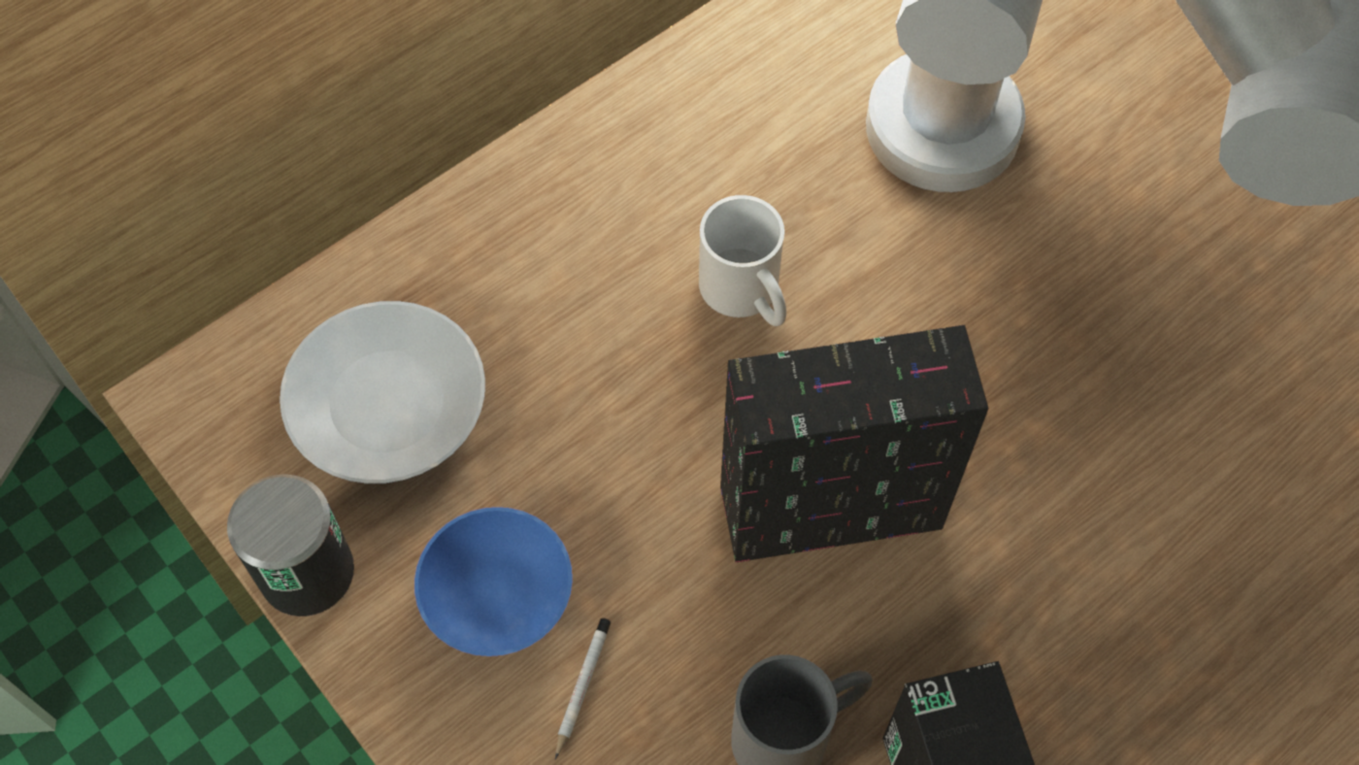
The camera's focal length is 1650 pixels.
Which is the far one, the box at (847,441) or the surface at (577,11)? the surface at (577,11)
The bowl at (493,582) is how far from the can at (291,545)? 0.17m
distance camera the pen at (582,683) 1.24m
